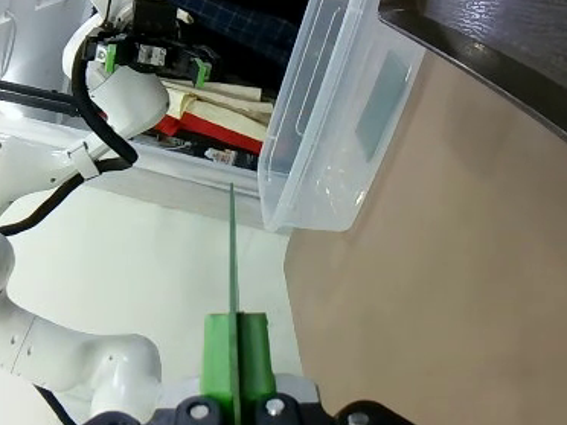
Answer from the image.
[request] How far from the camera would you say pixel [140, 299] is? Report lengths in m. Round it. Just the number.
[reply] 2.0
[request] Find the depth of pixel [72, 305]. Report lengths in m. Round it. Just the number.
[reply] 2.0
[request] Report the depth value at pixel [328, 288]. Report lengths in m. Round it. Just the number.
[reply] 0.7
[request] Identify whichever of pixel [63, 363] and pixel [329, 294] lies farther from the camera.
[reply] pixel [63, 363]
